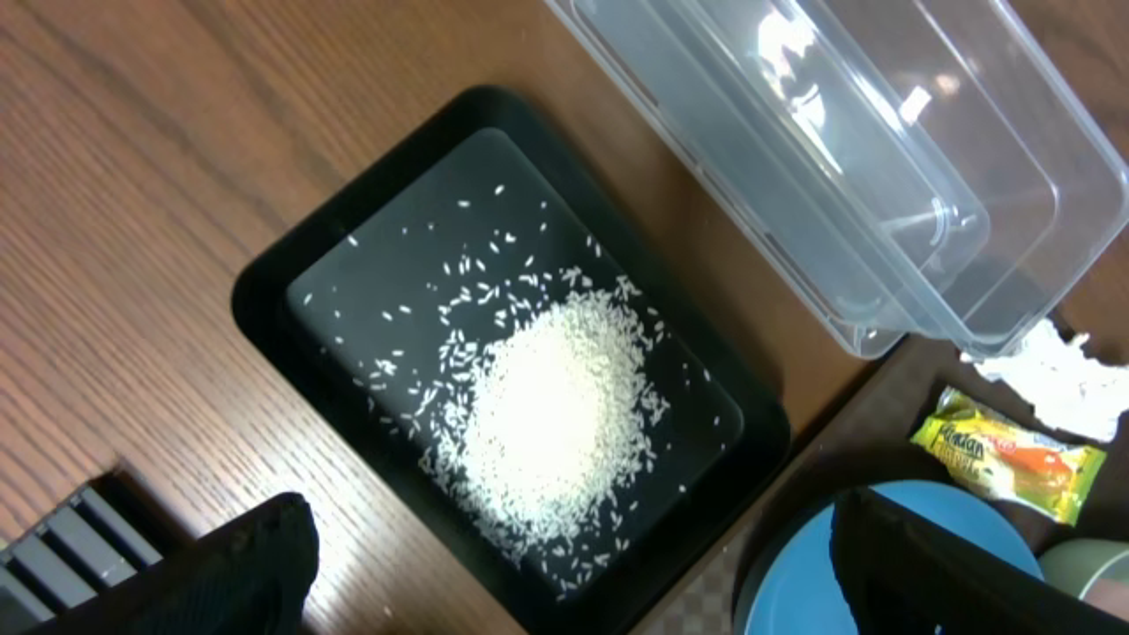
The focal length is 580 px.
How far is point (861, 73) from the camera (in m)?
0.372
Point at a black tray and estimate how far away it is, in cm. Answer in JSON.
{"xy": [355, 265], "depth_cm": 32.6}
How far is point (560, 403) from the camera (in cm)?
34.2
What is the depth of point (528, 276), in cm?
34.1
